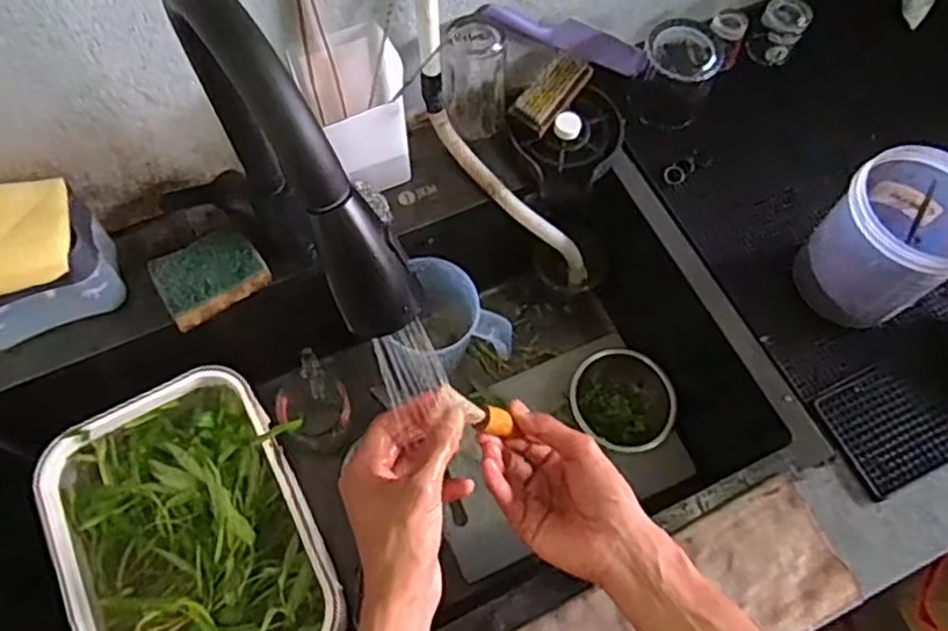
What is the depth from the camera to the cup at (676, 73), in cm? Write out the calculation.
Edge pixels: (693, 20), (660, 128)
Physical span across the view: about 12.6 cm
Span in the image = sqrt((693 - 660)^2 + (128 - 20)^2) = 113 px
Focal length: about 710 px
Distance = focal length * physical span / span in the image = 710 * 12.6 / 113 = 79.2 cm
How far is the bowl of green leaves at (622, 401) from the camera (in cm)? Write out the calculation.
Edge pixels: (568, 400), (677, 400)
Physical span across the view: about 12.8 cm
Span in the image = 677 - 568 = 109 px
Distance = focal length * physical span / span in the image = 710 * 12.8 / 109 = 83.4 cm
